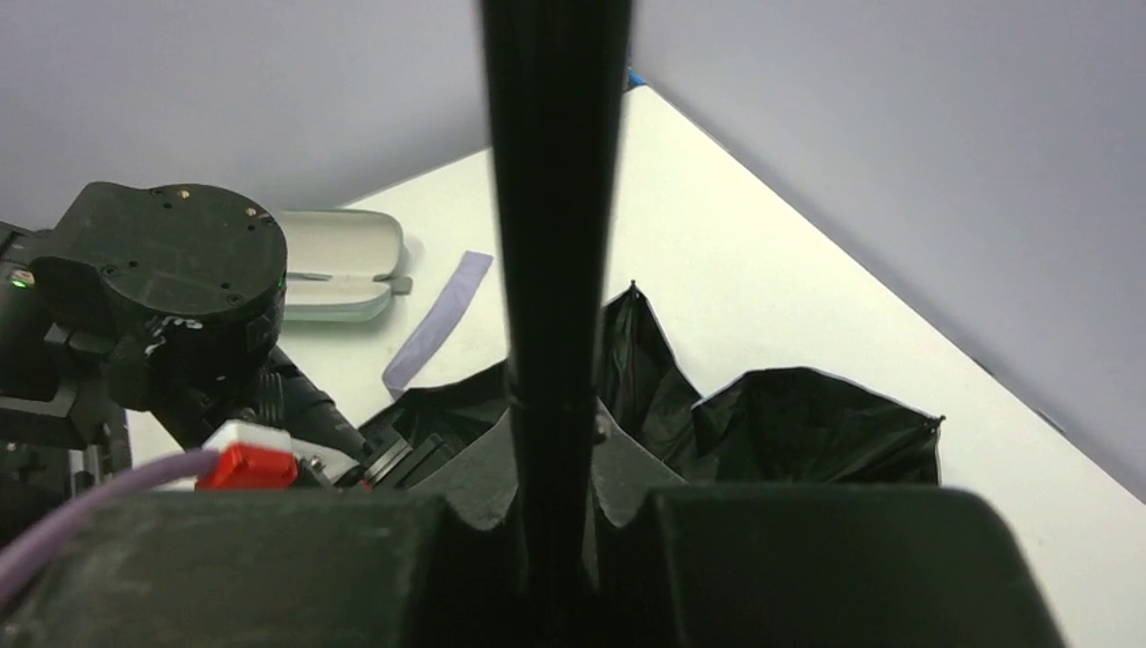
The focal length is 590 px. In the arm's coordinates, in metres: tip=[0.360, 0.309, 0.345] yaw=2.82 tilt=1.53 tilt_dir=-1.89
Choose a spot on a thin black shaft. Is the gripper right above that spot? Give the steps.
Thin black shaft: pixel (556, 204)
Going straight down, the gripper lands at: (589, 639)
Offset right in the image ≈ 0.008 m (measured parallel to the ground, though from here the point appears left of the landing spot)
Offset up in the image ≈ -0.039 m (measured parallel to the ground, though from here the point appears above the landing spot)
Image right, in the arm's axes = (cos(yaw), sin(yaw)) = (cos(2.82), sin(2.82)) = (-0.949, 0.316)
Image up, in the arm's axes = (-sin(yaw), cos(yaw)) = (-0.316, -0.949)
Move = offset right · image right + offset up · image up = 0.008 · (-0.949, 0.316) + (-0.039) · (-0.316, -0.949) = (0.005, 0.040) m
Goal = tip + move = (0.360, 0.309) + (0.005, 0.040) = (0.365, 0.349) m
Length of the move = √(0.005² + 0.040²) = 0.040 m
Lined up (within 0.02 m)? 0.040 ≥ 0.02, so no
